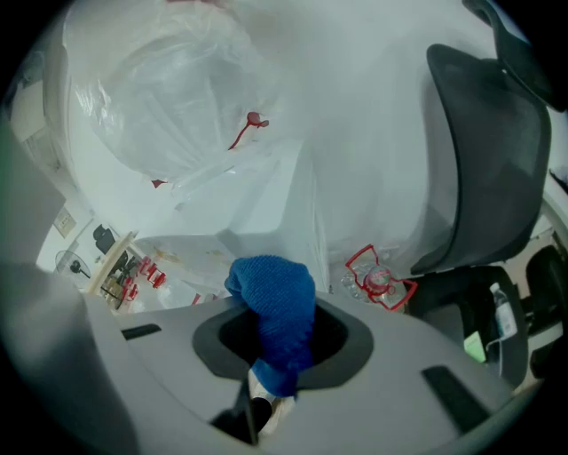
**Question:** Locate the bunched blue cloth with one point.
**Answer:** (272, 299)

